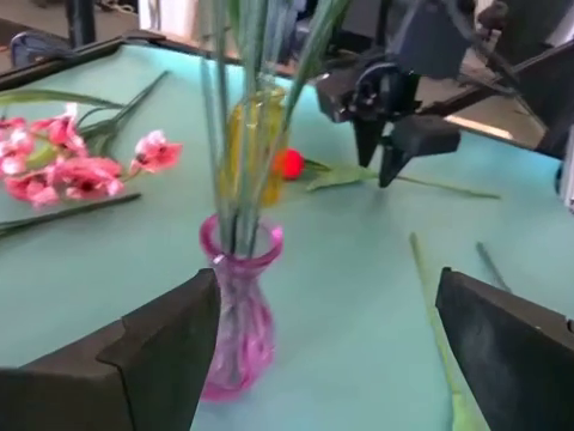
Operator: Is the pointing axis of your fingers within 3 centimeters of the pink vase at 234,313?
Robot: No.
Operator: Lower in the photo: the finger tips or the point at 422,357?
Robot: The point at 422,357 is lower in the photo.
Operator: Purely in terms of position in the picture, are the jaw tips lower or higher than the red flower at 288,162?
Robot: In the picture, the jaw tips appear lower than the red flower at 288,162.
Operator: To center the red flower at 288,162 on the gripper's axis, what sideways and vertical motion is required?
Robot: Move the gripper 2.1 centimeters to the left and 3.1 centimeters down.
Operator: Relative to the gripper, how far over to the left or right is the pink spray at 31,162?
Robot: 21.2 centimeters to the left, roughly.
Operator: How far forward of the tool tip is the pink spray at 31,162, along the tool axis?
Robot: 19.0 centimeters in the pointing direction.
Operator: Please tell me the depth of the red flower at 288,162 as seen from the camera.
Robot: The red flower at 288,162 sits about 42.4 centimeters away.
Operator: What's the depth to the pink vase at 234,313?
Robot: It's about 18.0 centimeters away.
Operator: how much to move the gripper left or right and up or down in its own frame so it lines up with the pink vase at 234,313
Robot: In the gripper's frame, pointing the fingers straight at the pink vase at 234,313 calls for a shift of 3.9 centimeters to the left and 4.7 centimeters down.
